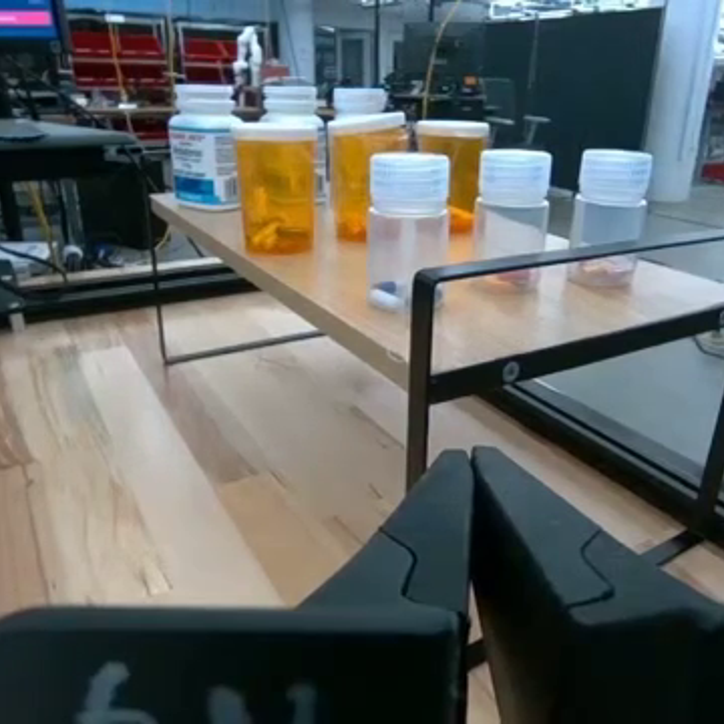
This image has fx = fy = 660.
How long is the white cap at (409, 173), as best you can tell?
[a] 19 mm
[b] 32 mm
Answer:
[b] 32 mm
